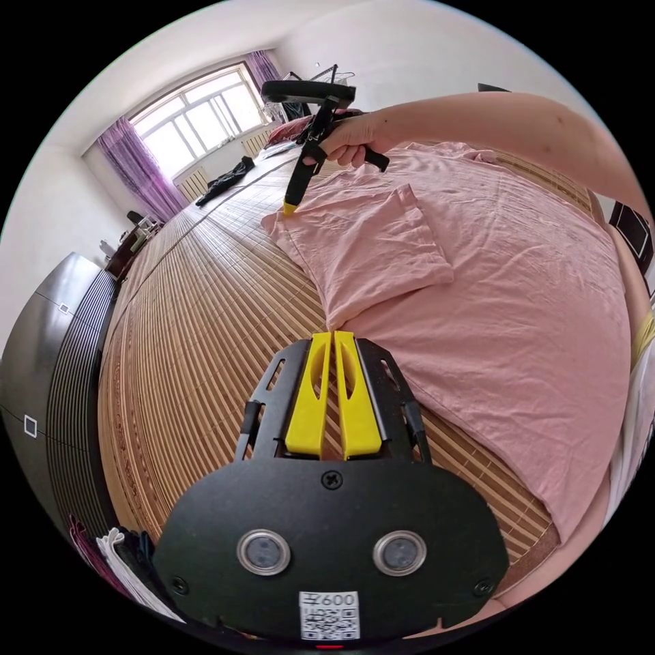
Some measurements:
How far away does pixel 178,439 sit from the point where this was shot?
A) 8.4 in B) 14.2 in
A

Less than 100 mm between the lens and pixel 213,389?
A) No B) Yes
A

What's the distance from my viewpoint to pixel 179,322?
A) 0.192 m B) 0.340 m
B

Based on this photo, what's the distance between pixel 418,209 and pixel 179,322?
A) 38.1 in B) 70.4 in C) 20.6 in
C

